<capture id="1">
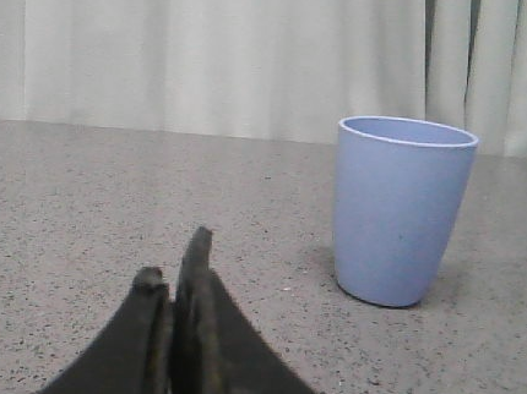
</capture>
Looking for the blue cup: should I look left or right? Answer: right
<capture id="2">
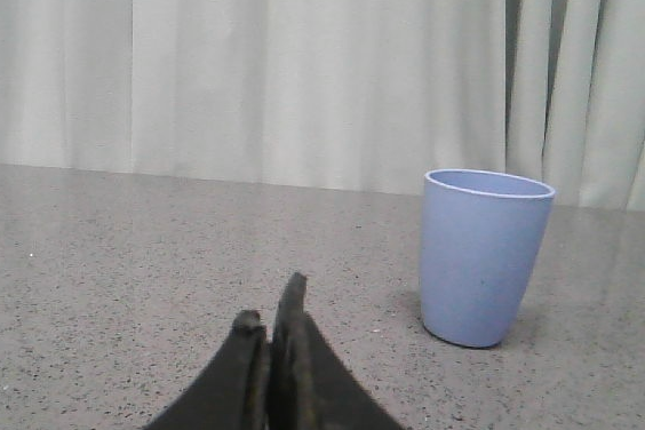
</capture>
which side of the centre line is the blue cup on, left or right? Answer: right
